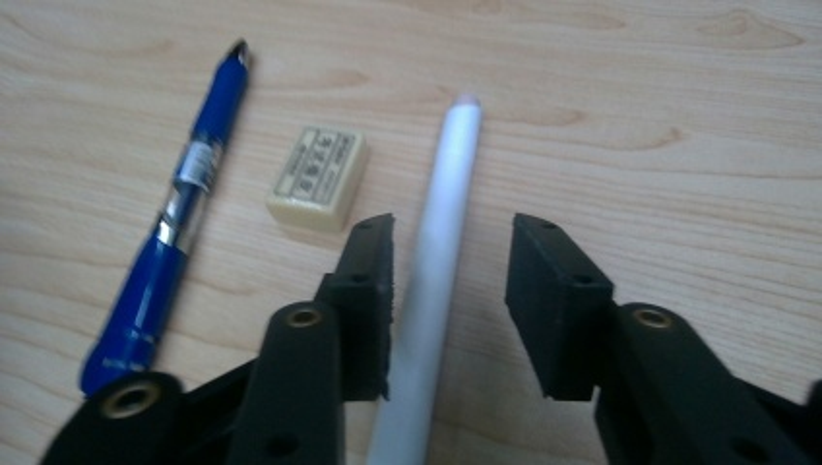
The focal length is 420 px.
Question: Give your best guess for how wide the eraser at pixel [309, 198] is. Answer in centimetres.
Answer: 2.3 centimetres wide.

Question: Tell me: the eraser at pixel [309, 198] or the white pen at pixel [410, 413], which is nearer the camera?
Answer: the white pen

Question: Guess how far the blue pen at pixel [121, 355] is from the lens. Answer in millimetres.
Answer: It's roughly 109 millimetres from the lens.

